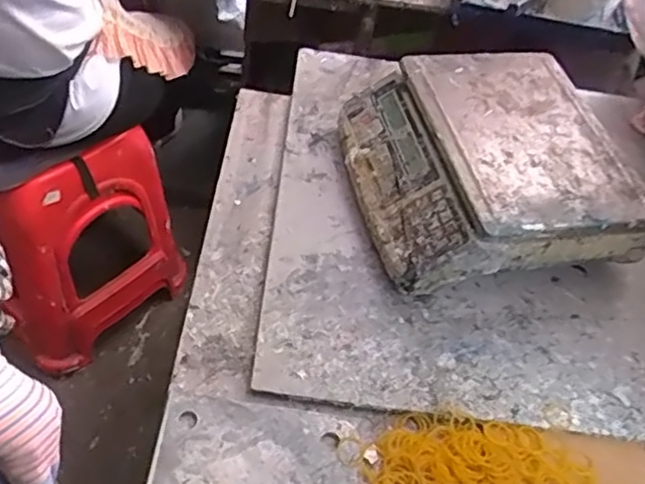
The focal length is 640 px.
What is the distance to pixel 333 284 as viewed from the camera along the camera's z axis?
28.18 inches

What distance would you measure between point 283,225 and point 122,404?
2.503 ft

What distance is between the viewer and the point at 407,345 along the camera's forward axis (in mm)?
675

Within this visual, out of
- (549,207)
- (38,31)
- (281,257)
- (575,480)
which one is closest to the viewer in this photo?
(575,480)

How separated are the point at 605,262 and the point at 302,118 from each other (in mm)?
423

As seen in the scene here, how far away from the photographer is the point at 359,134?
0.807 m

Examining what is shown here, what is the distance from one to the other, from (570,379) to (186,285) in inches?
37.93

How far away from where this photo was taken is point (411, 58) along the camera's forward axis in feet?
2.570

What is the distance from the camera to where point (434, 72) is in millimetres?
772

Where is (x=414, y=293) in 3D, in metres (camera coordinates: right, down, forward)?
(0.101, 0.057, 0.704)

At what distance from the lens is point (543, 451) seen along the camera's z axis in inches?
24.34

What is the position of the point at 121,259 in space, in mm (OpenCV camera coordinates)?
(-481, 43, 1512)

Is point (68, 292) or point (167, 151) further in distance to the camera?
point (167, 151)

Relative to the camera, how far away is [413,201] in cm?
72.8

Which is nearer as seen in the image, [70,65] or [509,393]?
[509,393]

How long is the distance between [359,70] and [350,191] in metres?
0.253

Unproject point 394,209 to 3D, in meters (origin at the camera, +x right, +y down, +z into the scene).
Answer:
(0.082, -0.037, 0.733)

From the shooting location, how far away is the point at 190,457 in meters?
0.582

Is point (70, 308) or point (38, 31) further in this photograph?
point (70, 308)

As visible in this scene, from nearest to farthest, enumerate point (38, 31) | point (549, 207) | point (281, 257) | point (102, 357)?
point (549, 207)
point (281, 257)
point (38, 31)
point (102, 357)

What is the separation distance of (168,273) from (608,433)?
39.19 inches

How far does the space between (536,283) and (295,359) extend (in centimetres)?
29.8

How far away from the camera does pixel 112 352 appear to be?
4.481 feet
